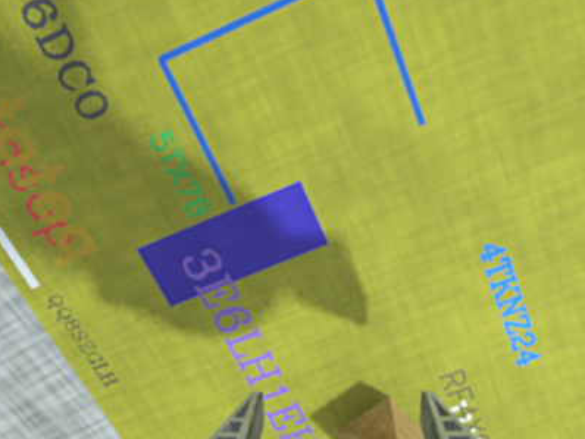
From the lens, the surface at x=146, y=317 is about 22 cm away.
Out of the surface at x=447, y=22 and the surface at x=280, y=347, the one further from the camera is the surface at x=280, y=347.
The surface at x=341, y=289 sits 20 cm from the camera.
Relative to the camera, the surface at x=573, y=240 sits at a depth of 18 cm.
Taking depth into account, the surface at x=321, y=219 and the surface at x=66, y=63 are 13 cm apart.
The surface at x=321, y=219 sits 19 cm from the camera.
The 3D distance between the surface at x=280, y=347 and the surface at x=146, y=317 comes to 7 cm.
